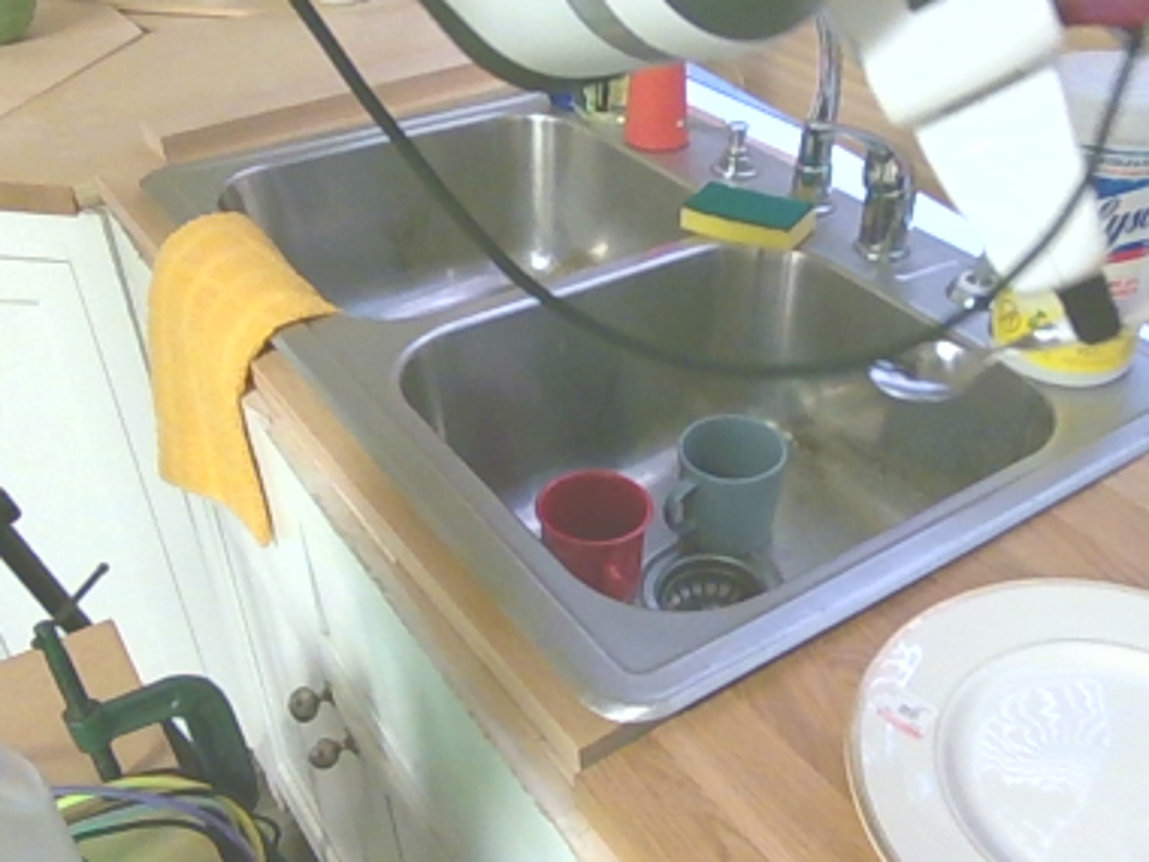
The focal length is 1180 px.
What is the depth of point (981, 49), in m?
0.399
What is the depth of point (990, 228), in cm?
43.0
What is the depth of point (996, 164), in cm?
41.5
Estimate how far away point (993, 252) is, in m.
0.435
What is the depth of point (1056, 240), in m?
0.429
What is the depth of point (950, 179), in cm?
42.2
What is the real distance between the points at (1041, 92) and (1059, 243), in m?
0.057
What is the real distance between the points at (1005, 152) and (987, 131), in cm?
1.0
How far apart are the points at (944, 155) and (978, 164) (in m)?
0.012
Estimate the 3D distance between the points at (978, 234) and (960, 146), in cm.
3.4
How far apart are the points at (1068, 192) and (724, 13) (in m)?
0.142
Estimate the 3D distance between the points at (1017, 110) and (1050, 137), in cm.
1.5
